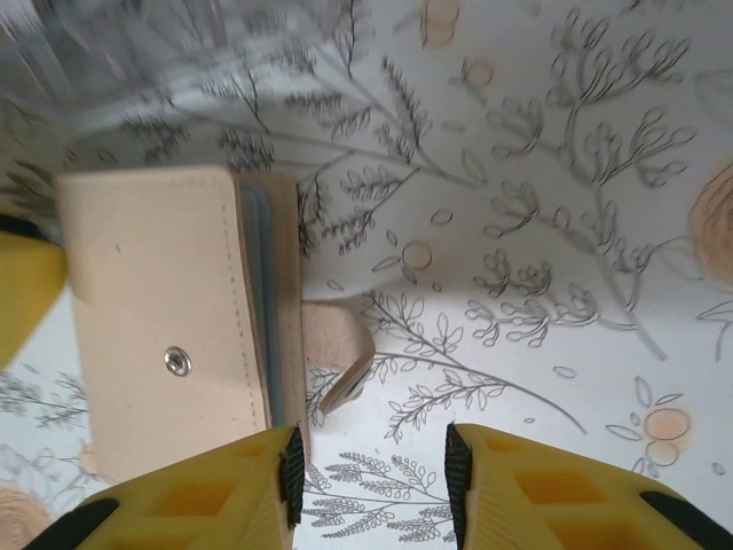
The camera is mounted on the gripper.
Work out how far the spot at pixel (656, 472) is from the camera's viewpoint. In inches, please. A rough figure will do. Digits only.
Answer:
6
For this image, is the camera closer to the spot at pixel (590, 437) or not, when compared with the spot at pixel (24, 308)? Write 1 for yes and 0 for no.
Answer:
0
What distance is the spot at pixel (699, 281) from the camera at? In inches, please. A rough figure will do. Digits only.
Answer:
5
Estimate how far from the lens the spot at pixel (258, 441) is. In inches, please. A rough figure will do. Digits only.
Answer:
3
